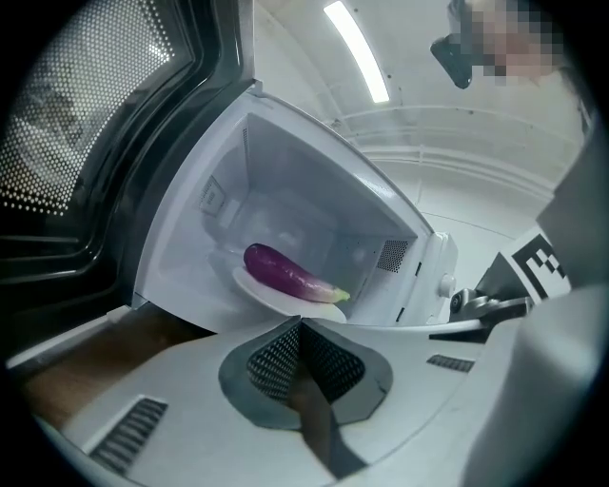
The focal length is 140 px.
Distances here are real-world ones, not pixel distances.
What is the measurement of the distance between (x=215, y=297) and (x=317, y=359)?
10.2 centimetres

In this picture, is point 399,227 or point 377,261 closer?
point 399,227

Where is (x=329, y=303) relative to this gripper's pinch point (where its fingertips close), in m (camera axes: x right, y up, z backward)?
(0.026, -0.029, -0.076)

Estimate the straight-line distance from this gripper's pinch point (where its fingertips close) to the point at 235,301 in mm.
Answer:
78

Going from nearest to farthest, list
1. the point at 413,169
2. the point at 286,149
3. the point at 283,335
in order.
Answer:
the point at 283,335
the point at 286,149
the point at 413,169

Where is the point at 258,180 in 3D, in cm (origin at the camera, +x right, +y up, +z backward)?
(-9.6, 13.0, -27.3)

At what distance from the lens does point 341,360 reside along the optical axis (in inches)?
2.44

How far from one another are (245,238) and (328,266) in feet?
0.774

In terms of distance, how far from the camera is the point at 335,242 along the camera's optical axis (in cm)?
40.1

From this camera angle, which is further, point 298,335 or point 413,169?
point 413,169

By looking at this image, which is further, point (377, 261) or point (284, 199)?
point (284, 199)

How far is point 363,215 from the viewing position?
0.737ft

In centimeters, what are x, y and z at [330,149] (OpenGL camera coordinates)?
(2.7, 9.8, -13.3)

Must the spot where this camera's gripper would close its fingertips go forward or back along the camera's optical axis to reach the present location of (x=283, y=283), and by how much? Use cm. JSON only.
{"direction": "forward", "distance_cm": 5.0}

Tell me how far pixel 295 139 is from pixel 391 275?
231 millimetres

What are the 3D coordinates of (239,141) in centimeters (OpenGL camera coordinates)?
(-7.2, 11.3, -13.0)

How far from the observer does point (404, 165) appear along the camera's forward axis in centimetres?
203.5

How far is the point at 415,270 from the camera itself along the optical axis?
193mm

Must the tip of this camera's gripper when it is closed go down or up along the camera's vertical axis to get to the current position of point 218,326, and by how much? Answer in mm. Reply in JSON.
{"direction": "down", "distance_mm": 24}

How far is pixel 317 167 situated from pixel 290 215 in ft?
0.762

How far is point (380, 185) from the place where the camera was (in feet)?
0.513

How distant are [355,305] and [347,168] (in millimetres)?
228

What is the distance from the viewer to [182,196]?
0.093m

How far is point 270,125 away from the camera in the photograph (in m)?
0.116

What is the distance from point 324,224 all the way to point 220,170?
0.930ft

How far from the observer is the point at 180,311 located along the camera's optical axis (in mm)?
98

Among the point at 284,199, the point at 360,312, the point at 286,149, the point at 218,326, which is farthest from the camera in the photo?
the point at 284,199
